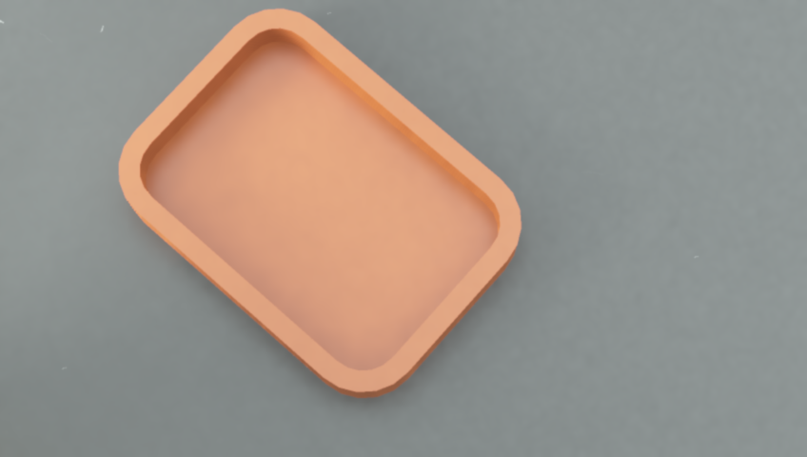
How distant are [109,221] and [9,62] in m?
0.068

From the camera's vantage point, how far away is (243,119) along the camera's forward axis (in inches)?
22.71

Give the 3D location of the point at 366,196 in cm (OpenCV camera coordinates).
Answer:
(-1.2, -1.1, 57.1)

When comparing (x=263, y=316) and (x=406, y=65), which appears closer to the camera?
(x=263, y=316)

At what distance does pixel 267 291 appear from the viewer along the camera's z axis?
0.564 meters

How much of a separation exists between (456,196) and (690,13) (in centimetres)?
10.6

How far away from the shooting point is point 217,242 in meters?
0.567

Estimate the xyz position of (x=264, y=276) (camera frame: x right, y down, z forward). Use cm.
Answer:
(-4.7, 1.6, 56.5)

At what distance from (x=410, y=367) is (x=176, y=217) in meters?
0.096

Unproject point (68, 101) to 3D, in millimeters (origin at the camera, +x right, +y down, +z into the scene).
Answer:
(-116, -44, 582)

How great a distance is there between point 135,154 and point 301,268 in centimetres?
6.7

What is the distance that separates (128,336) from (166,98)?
81mm

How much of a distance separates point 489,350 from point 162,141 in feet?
0.432

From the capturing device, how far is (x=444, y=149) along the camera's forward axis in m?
0.560

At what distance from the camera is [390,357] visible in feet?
1.832

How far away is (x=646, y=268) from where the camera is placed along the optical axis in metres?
0.568

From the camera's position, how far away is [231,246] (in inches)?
22.33

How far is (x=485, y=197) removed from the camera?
1.843 ft

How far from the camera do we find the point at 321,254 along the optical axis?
1.858 ft
